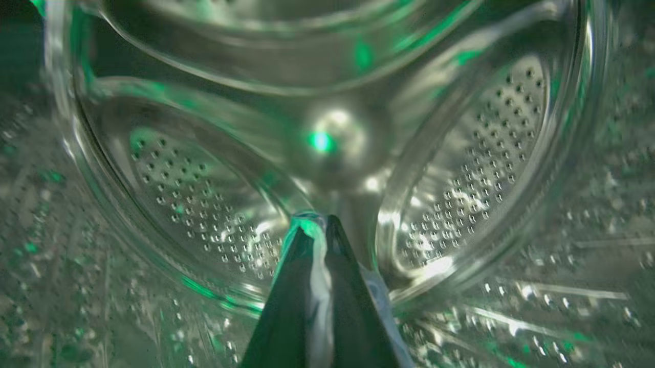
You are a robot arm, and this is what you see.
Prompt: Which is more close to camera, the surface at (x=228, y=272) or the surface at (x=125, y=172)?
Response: surface at (x=125, y=172)

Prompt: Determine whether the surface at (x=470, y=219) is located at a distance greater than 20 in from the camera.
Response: No.

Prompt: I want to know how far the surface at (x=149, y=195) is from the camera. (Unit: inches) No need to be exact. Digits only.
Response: 9

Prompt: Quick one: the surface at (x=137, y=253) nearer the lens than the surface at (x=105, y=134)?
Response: No.

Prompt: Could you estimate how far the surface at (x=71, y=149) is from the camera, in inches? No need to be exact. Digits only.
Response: 8

